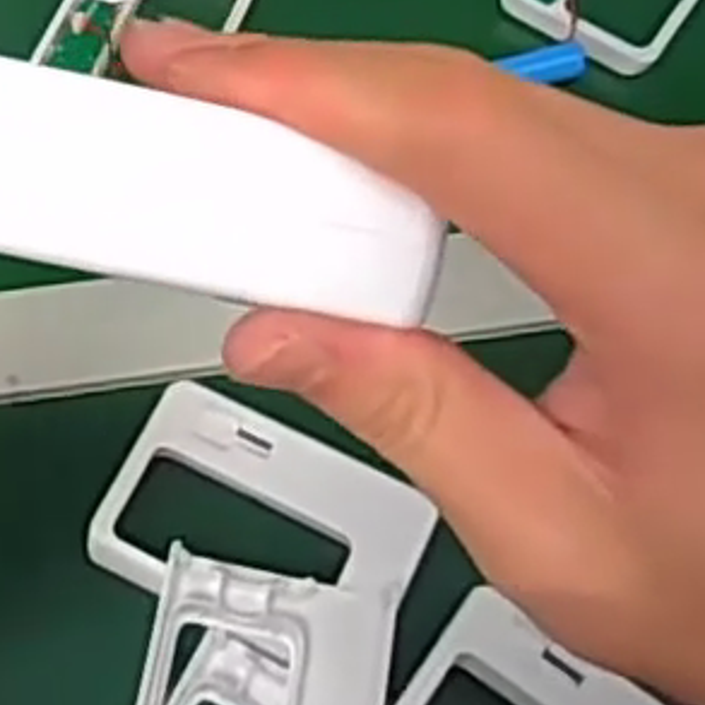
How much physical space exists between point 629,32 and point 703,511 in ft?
1.32

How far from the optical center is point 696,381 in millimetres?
191

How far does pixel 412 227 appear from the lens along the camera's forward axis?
20.1cm

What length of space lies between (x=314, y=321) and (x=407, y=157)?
2.6 cm

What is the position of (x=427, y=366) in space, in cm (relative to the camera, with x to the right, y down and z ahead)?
(1.0, 0.2, 20.2)

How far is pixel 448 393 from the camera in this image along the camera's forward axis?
0.20 metres

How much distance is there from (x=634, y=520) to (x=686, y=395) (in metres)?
0.02

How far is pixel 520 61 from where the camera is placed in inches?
22.16

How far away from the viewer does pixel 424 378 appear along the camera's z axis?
20.2 cm

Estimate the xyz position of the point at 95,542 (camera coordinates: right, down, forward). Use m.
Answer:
(-0.079, 0.058, 0.440)

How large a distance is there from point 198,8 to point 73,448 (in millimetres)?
205

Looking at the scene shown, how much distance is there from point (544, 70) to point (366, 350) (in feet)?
1.27

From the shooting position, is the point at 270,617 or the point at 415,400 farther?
the point at 270,617

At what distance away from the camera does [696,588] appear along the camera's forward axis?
20.5 cm

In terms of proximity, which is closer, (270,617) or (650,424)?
(650,424)

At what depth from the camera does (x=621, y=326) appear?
7.54 inches

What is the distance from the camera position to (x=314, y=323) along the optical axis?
19.7cm

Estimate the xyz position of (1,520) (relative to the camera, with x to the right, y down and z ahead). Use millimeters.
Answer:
(-110, 53, 444)

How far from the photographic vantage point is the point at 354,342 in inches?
7.82

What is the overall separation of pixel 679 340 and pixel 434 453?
3.7 cm
